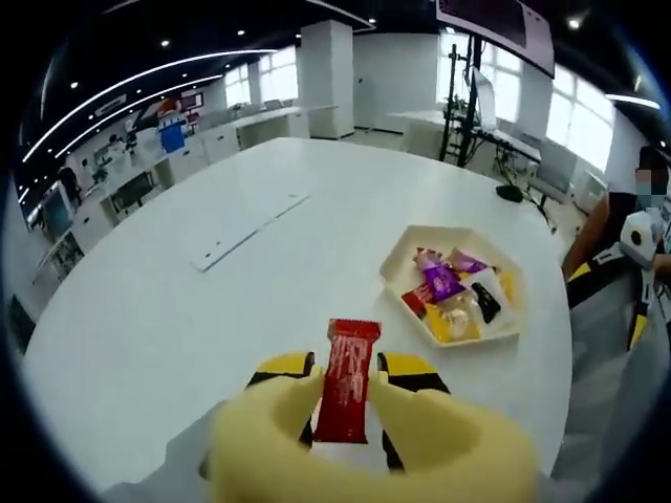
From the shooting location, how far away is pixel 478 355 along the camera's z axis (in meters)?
0.199

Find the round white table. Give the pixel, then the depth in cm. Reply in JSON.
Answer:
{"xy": [189, 314], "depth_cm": 24.4}

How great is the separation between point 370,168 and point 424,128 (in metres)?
1.670

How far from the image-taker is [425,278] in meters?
0.258

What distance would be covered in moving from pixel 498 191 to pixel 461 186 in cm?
11.7

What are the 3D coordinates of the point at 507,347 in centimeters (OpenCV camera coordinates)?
(19.9, 11.3, 19.9)

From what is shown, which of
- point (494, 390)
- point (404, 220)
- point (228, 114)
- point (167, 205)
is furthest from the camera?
point (228, 114)

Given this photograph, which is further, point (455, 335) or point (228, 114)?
point (228, 114)

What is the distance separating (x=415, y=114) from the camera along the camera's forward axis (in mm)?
1992

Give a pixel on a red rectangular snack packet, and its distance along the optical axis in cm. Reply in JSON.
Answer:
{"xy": [346, 379], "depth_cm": 11.1}

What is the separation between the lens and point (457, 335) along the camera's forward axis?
19.9 centimetres

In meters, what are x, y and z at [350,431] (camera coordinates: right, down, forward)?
(0.003, 0.091, 0.088)

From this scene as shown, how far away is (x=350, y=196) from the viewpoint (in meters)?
0.462

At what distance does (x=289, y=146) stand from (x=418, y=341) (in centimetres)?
87.9

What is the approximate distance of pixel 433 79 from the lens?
9.626 ft

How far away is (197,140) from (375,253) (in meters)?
2.205

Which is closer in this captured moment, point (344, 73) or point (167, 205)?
point (167, 205)

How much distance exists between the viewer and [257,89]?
170.09 inches

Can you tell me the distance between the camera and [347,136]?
391.3 centimetres
